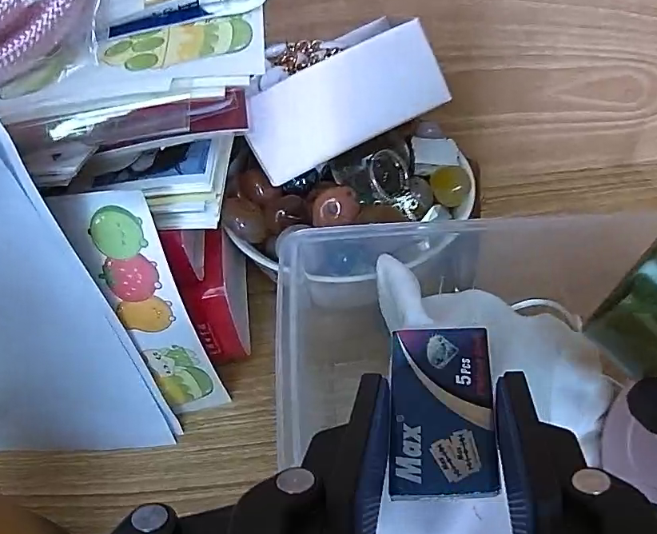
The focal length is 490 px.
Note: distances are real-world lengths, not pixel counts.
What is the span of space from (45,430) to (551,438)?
0.644ft

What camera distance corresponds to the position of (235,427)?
19.3 centimetres

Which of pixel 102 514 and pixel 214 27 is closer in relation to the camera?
pixel 214 27

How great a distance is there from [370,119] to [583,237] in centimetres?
8.6

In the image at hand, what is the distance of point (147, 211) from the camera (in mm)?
130

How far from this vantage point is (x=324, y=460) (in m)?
0.090

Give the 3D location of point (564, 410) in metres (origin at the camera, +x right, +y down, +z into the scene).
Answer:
(0.075, 0.048, 0.142)

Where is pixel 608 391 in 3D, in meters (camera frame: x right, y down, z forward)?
(0.095, 0.044, 0.146)

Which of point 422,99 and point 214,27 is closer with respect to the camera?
point 214,27

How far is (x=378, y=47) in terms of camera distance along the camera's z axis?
152mm

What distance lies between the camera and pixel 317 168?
7.35 inches

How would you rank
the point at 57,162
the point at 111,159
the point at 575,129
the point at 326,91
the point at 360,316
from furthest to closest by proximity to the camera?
the point at 575,129 → the point at 360,316 → the point at 326,91 → the point at 111,159 → the point at 57,162

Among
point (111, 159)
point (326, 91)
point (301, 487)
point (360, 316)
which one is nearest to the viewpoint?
point (301, 487)

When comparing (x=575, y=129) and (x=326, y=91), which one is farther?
(x=575, y=129)

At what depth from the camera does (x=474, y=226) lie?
0.155 meters

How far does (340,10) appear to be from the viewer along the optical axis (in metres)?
0.204

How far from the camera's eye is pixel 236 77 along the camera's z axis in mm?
115

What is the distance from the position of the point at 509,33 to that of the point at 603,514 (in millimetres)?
229

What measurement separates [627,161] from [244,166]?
0.257 meters

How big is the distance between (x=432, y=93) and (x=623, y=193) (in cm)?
18.5

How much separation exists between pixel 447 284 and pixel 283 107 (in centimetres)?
8.4

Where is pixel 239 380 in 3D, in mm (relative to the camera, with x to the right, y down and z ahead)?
(-40, 48, 207)

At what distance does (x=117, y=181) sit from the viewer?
0.138 metres
